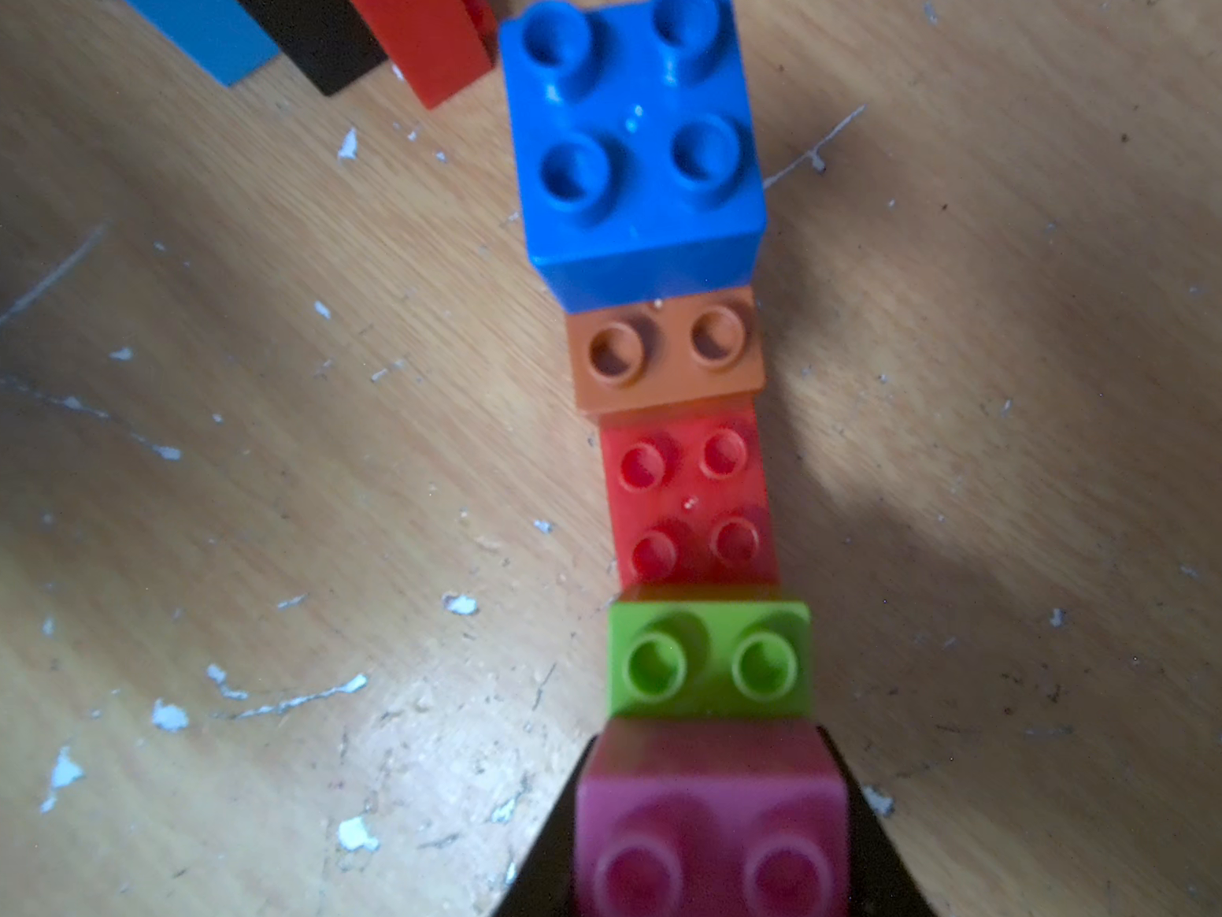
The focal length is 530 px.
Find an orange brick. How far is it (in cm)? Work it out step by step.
Position in the image: (657, 353)
Edges: (657, 301), (673, 404)
Span in pixels = √((673 - 657)² + (404 - 301)²) = 104 px
True span ≈ 1.6 cm
Depth = focal length × true span / span in pixels = 530 × 1.6 / 104 = 8.2 cm
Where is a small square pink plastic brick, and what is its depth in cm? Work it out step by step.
Position in the image: (709, 803)
Edges: (576, 827), (846, 827)
Span in pixels = 846 - 576 = 270 px
True span ≈ 3.1 cm
Depth = focal length × true span / span in pixels = 530 × 3.1 / 270 = 6.1 cm
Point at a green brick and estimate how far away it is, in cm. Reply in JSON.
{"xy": [715, 651], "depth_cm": 7.8}
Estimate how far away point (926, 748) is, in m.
0.121
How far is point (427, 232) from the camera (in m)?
0.129
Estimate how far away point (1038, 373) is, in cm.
12.7
